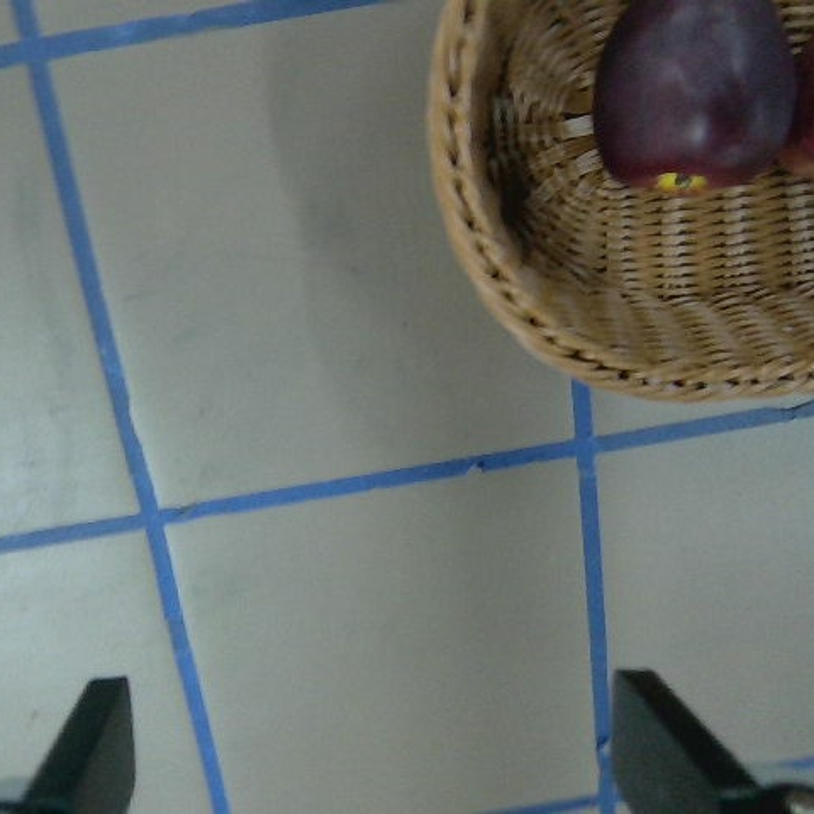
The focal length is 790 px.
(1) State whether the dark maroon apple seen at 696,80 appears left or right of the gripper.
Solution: Right
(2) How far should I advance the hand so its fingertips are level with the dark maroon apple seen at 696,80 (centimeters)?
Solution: 18.1 centimeters
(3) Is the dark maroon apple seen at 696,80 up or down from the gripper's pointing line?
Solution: Up
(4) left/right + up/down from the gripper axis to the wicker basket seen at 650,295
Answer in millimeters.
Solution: Right 156 millimeters and up 87 millimeters
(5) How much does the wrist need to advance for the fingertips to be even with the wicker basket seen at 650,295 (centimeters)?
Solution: 24.2 centimeters
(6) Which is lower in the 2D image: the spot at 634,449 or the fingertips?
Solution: The fingertips
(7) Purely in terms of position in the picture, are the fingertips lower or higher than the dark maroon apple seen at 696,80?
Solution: Lower
